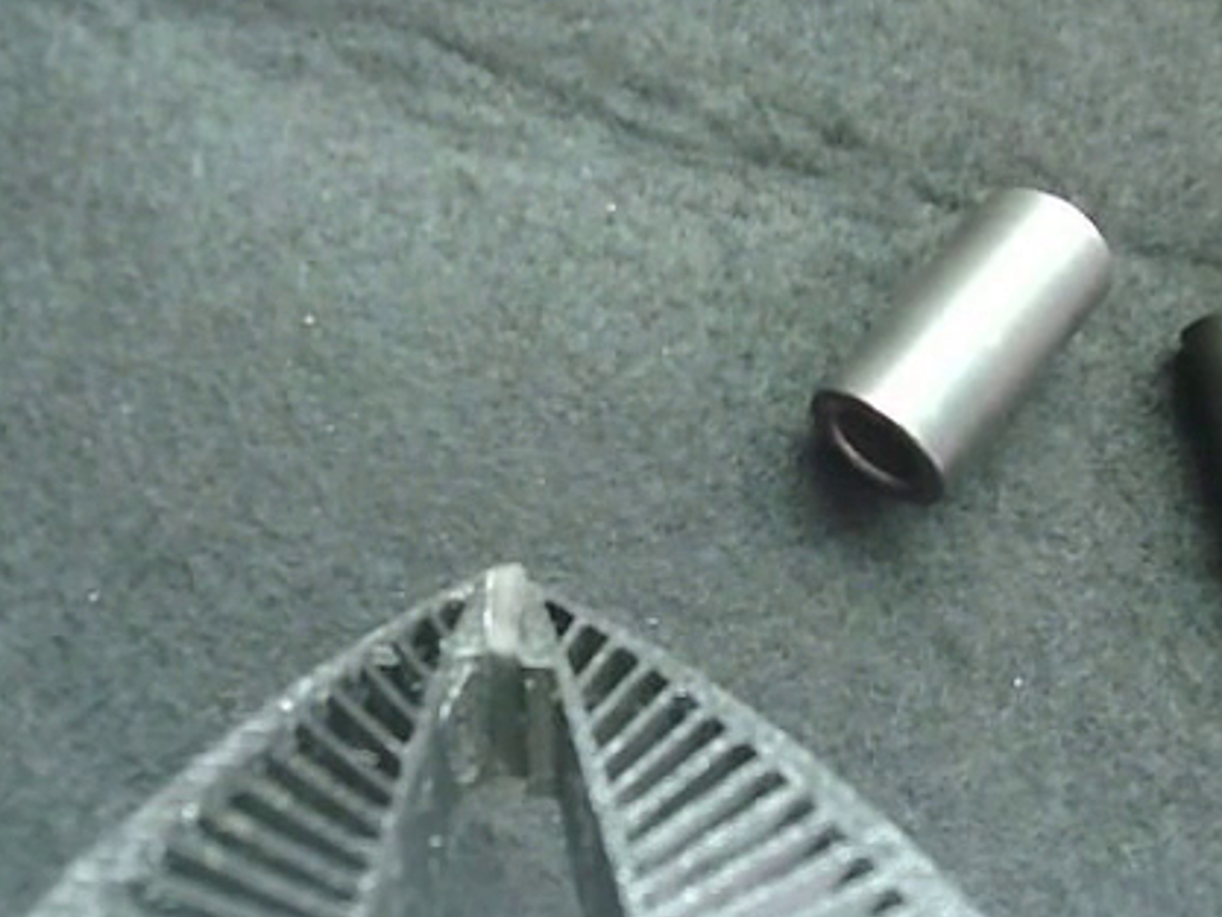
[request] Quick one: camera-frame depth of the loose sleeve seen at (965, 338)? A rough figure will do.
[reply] 133 millimeters
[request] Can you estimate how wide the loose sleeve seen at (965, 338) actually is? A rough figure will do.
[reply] 15 millimeters
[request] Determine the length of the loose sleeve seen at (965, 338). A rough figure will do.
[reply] 35 millimeters
